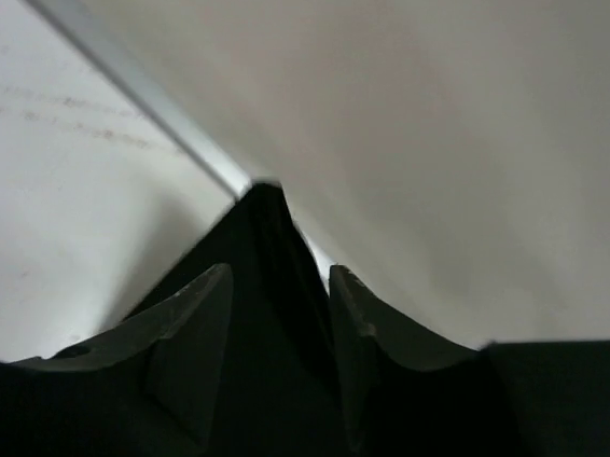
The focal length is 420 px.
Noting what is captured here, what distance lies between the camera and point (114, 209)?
0.272 m

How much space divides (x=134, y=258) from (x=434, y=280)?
244 mm

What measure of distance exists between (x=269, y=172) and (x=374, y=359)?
27.8 cm

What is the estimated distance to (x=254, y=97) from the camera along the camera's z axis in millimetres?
281

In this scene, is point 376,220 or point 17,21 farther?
point 376,220

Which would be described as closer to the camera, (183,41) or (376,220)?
(183,41)

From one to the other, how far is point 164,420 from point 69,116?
251 mm

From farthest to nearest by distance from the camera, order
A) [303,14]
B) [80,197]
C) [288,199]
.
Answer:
[288,199]
[80,197]
[303,14]

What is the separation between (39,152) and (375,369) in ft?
0.849

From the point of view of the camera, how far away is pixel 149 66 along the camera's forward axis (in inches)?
11.55

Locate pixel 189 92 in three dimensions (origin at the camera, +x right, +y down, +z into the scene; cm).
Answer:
(-8.3, -9.8, 29.9)

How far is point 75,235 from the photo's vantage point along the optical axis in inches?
9.97

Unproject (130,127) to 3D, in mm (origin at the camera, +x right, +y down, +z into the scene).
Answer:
(-122, -70, 288)

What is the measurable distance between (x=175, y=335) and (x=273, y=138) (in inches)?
9.36

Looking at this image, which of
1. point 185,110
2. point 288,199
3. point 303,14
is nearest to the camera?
point 303,14

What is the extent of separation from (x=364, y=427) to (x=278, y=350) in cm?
27.1

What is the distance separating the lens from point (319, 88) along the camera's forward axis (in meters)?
0.262

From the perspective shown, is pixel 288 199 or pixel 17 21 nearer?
pixel 17 21

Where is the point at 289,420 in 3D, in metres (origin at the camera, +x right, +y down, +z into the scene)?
(-0.012, 0.153, 0.333)

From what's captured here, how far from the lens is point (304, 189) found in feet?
1.097

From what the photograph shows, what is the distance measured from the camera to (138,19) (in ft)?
0.879

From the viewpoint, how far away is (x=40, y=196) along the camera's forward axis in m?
0.243

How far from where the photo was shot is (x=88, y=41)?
27.6 cm
